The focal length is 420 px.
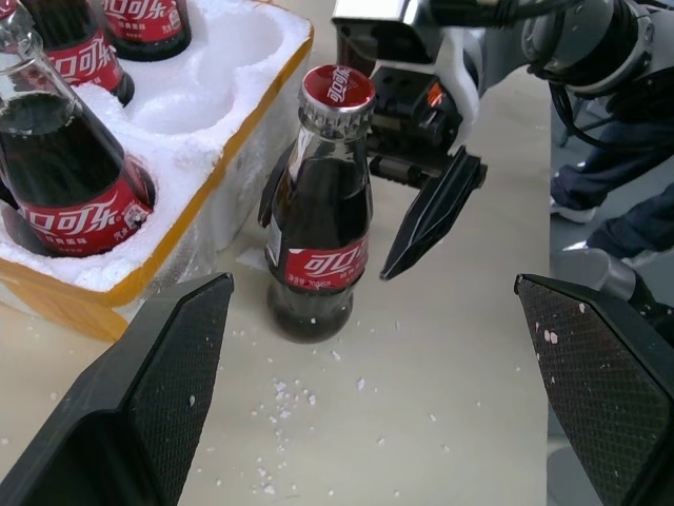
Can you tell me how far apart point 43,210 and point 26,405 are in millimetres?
131

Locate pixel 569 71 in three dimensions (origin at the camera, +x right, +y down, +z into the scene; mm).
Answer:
(163, -129, 287)

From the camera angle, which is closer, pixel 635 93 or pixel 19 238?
pixel 19 238

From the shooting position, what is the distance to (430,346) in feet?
0.93

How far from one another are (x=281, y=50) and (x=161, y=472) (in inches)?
11.21

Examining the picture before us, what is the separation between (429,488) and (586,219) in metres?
1.35

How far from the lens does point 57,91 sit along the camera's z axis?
0.504ft

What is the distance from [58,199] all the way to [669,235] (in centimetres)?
131.2

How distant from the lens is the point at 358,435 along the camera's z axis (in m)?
0.25

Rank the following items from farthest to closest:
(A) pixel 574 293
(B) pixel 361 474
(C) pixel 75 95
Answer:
(B) pixel 361 474 → (C) pixel 75 95 → (A) pixel 574 293

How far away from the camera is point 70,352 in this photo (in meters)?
0.25

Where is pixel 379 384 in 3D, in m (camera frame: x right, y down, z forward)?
(0.027, 0.082, 0.264)

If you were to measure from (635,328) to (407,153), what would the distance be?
6.67 inches

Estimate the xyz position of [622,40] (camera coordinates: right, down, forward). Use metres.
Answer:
(0.193, -0.145, 0.276)

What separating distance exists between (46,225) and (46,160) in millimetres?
33

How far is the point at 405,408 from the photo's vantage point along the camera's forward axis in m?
0.26

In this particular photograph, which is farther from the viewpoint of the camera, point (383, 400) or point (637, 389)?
point (383, 400)

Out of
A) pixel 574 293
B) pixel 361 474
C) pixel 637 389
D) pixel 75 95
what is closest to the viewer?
pixel 637 389

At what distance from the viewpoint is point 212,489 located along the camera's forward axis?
22.1 centimetres

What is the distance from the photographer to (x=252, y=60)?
304 millimetres

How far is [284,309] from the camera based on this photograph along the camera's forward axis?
9.74 inches

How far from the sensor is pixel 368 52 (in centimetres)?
20.4

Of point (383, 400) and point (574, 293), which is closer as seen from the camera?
point (574, 293)
